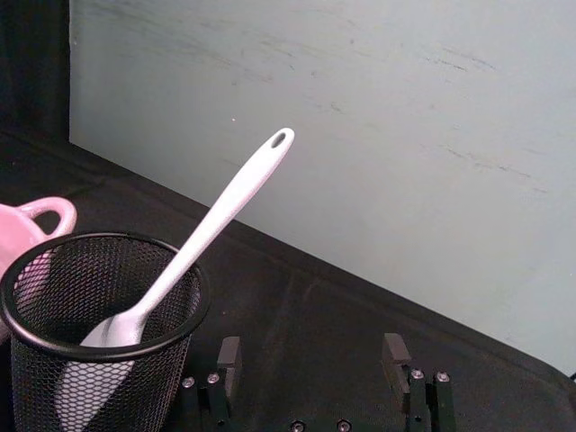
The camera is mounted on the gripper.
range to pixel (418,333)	14.4in
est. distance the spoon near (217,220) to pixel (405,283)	25.1in
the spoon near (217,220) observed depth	7.6in
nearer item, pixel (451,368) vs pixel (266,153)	Pixel (266,153)
